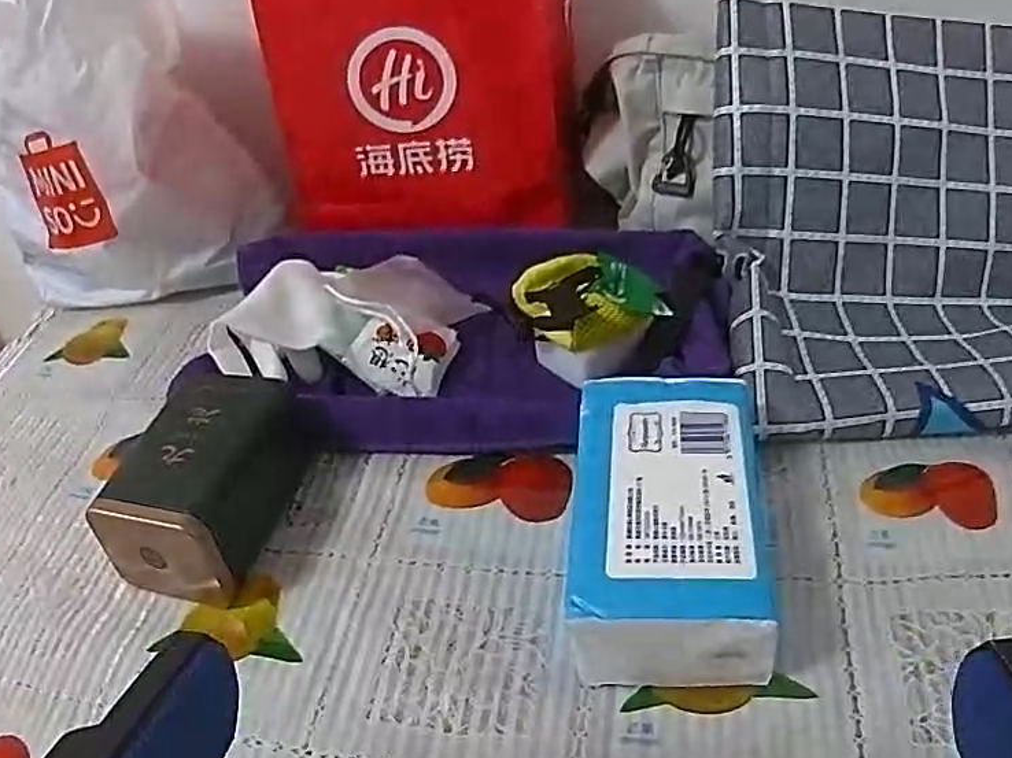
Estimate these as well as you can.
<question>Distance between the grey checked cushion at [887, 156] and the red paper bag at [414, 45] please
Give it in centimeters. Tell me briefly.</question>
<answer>roughly 34.9 cm</answer>
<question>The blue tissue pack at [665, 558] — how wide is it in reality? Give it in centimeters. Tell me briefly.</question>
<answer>Just about 8.8 cm.</answer>
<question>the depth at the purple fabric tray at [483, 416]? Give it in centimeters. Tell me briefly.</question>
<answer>Roughly 47.8 cm.</answer>
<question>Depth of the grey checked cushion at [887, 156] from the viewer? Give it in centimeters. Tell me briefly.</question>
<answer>About 54.8 cm.</answer>
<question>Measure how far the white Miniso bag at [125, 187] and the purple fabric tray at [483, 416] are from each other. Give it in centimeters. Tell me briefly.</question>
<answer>The distance is about 34.5 cm.</answer>
